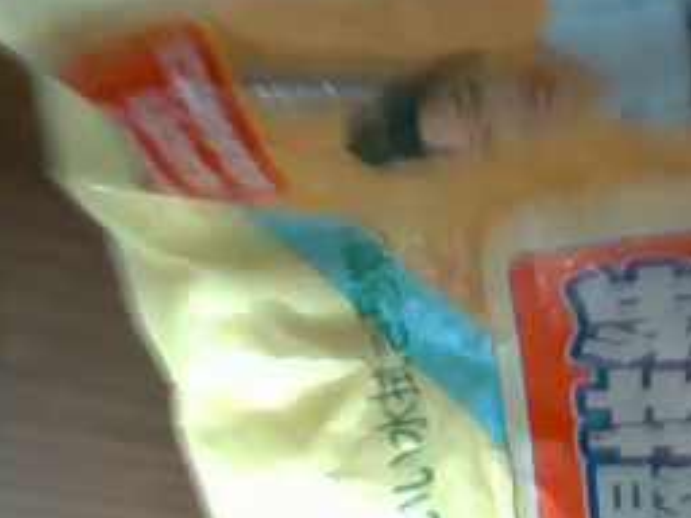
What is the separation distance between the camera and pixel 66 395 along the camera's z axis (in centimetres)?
14.1

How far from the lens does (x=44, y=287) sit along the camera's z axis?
137mm

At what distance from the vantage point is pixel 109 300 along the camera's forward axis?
14.3 cm

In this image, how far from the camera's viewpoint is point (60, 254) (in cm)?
13.8

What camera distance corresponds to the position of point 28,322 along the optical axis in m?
0.14

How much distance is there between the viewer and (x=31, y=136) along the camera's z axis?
133mm

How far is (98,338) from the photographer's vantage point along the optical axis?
14.3cm

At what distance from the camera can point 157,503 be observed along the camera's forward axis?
5.97 inches
